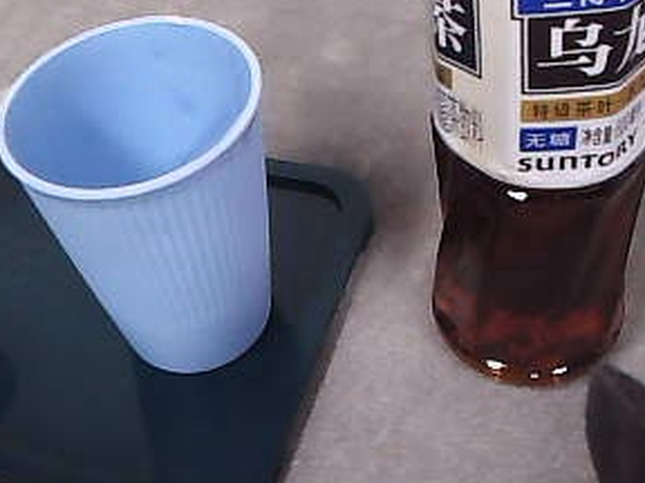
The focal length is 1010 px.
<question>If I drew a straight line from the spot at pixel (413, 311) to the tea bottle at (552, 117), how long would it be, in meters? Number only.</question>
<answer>0.134</answer>
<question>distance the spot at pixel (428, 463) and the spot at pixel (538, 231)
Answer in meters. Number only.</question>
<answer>0.092</answer>
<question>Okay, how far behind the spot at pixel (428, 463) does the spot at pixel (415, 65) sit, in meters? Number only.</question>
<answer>0.125</answer>
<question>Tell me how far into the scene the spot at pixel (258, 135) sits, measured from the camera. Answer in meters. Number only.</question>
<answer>0.302</answer>
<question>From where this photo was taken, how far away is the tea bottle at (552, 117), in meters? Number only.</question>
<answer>0.257</answer>
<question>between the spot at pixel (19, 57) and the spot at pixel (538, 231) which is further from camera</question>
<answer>spot at pixel (19, 57)</answer>
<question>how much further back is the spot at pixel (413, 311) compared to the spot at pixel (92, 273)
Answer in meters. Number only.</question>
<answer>0.061</answer>
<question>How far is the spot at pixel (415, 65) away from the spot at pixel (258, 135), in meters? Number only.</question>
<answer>0.179</answer>
